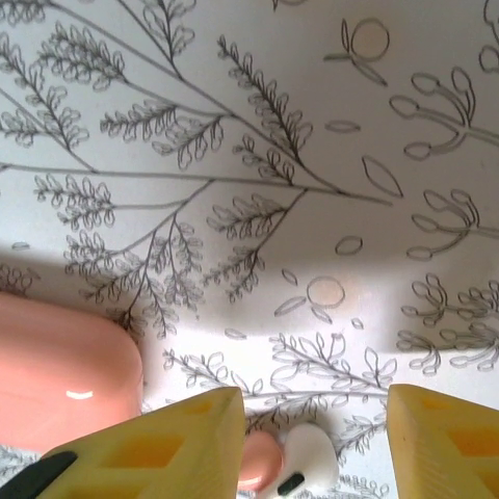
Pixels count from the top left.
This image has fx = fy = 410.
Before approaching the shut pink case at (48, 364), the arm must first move 2.4 inches to the left and 0.3 inches up.
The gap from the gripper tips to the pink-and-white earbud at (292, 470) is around 1.4 inches.
